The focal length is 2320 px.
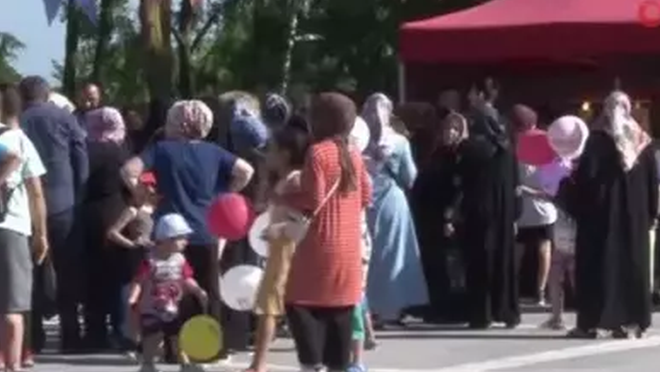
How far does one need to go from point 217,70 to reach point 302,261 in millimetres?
40939

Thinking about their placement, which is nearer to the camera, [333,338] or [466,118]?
[333,338]

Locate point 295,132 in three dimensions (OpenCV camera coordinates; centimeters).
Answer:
(-20, -31, 1354)

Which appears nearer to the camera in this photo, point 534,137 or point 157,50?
point 534,137

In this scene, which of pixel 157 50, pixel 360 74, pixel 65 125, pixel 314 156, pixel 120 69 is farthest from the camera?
pixel 120 69

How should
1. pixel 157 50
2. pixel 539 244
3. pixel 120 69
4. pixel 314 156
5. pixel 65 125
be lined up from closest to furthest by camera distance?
pixel 314 156
pixel 65 125
pixel 539 244
pixel 157 50
pixel 120 69

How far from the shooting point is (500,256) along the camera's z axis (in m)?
17.7

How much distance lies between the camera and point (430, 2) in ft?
118

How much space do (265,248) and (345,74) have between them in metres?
30.2

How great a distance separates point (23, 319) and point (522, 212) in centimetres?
591

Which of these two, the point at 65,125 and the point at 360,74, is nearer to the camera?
the point at 65,125

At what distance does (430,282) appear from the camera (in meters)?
18.1

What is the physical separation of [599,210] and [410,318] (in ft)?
9.09

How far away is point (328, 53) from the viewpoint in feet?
146

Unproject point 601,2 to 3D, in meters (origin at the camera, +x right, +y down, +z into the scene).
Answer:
(2.44, -1.65, 20.92)

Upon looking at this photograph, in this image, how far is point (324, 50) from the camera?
44.6 m

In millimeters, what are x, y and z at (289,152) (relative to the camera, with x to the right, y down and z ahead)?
(-236, -192, 13398)

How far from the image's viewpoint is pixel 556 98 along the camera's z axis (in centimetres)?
2284

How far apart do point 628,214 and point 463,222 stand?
179 cm

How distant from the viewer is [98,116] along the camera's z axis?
52.5ft

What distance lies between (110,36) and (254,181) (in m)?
34.2

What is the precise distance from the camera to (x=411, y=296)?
55.4 feet

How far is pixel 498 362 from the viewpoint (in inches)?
591
